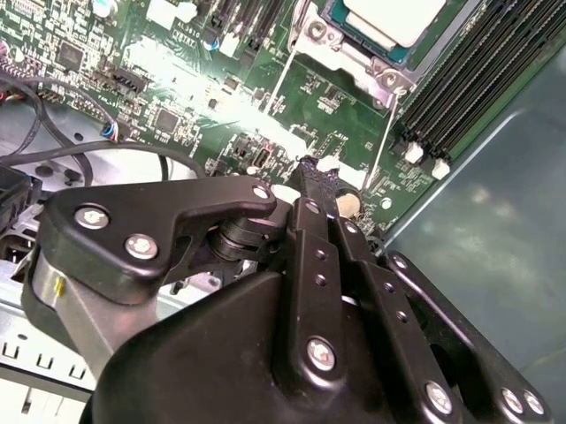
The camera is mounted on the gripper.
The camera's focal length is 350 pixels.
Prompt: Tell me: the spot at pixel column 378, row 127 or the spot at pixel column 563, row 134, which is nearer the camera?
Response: spot at pixel column 563, row 134

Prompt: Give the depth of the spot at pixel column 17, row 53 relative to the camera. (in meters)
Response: 0.188

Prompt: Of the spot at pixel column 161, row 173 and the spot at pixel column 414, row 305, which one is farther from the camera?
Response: spot at pixel column 161, row 173

